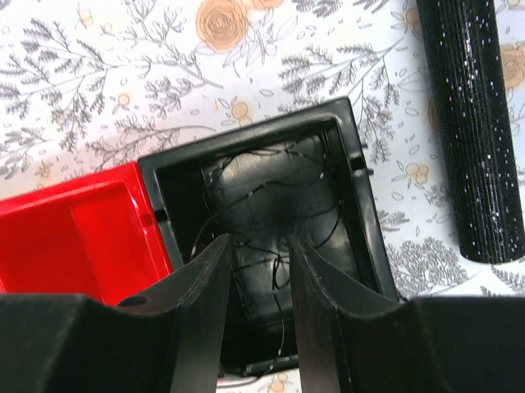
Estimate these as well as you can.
State the distance between the gripper fingertips and the floral-printed table cover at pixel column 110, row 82. In metres, please. 0.194 m.
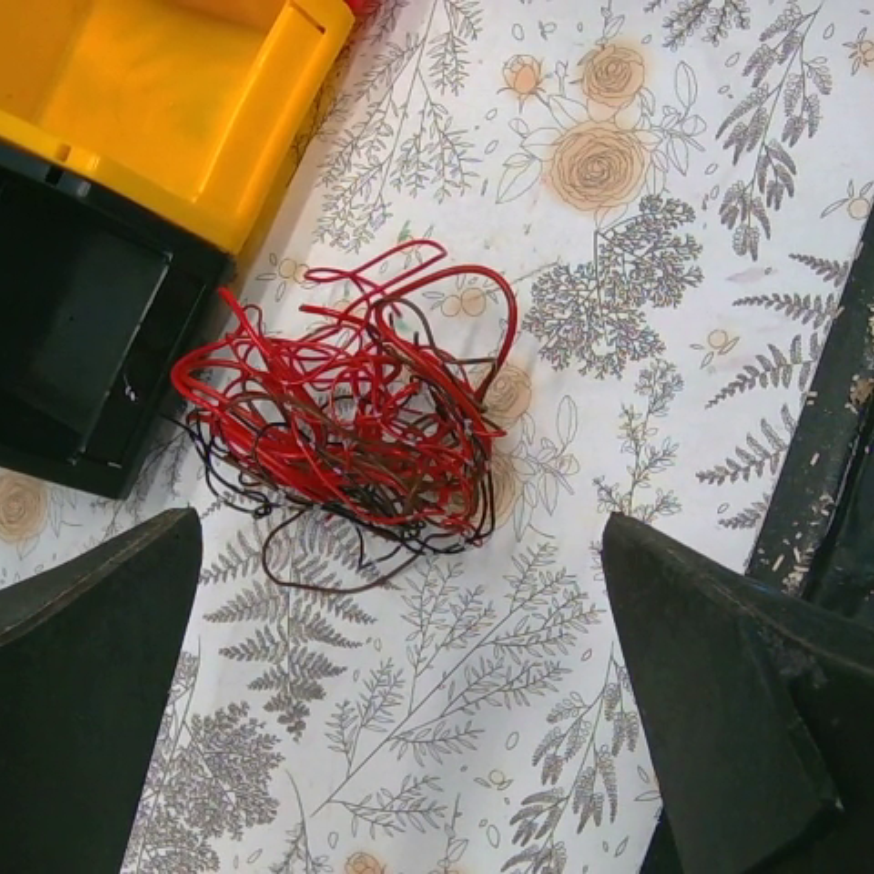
State the distance between the gripper fingertips and the floral-printed table cover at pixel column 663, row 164. In metres, please. 0.228 m.
